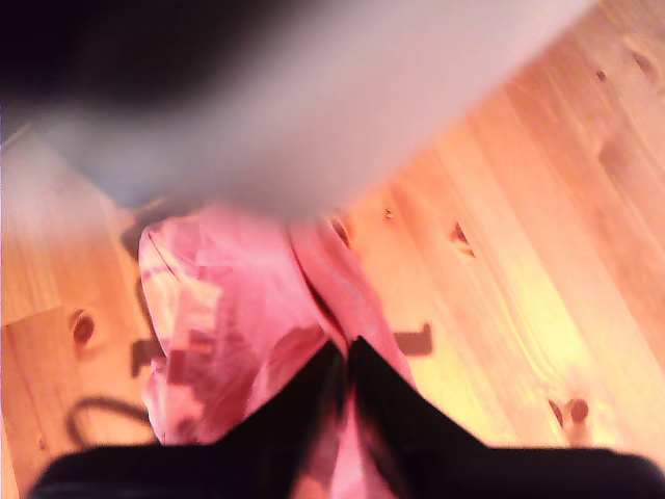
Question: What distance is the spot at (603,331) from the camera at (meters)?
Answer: 0.349 meters

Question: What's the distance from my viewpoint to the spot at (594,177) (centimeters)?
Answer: 39.0 centimeters

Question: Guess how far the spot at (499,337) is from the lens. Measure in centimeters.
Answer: 33.8 centimeters

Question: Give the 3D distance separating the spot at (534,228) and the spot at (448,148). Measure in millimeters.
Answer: 92 millimeters

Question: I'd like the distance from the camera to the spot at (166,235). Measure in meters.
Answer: 0.319 meters

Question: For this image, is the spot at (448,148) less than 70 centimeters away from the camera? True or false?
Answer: True

